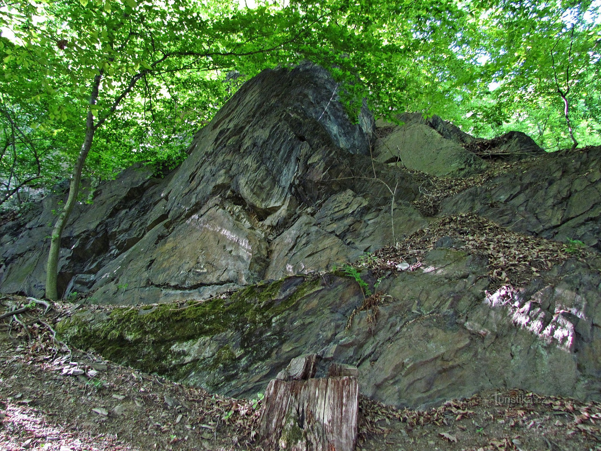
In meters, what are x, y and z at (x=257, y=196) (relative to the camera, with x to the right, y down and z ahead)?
(-1.41, -0.96, 10.27)

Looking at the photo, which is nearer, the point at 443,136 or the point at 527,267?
the point at 527,267

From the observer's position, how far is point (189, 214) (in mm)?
10896

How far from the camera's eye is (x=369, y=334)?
507 centimetres

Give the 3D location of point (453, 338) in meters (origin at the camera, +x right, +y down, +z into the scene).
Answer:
(2.31, 1.70, 4.68)

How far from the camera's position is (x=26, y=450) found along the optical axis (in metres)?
2.93

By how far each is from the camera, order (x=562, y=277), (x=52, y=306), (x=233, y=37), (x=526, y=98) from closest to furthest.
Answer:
(x=562, y=277) → (x=52, y=306) → (x=233, y=37) → (x=526, y=98)

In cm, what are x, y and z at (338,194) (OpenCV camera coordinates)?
(120, -98, 991)

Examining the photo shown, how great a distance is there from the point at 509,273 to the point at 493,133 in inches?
865

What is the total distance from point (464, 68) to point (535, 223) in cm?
705

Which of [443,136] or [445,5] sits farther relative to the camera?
[443,136]

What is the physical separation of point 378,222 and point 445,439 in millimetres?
5644

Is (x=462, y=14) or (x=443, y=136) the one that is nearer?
(x=462, y=14)

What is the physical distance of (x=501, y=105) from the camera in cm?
1274

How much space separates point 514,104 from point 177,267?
14.6 m

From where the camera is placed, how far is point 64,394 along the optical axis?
4.00 meters

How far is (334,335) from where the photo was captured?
5235 millimetres

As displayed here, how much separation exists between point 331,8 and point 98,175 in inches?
490

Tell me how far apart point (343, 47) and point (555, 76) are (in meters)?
7.99

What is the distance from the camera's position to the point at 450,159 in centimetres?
1194

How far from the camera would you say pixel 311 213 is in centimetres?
959

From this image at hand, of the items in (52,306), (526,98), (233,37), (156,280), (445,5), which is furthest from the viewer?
(526,98)

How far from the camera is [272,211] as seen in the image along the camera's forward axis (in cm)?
1004
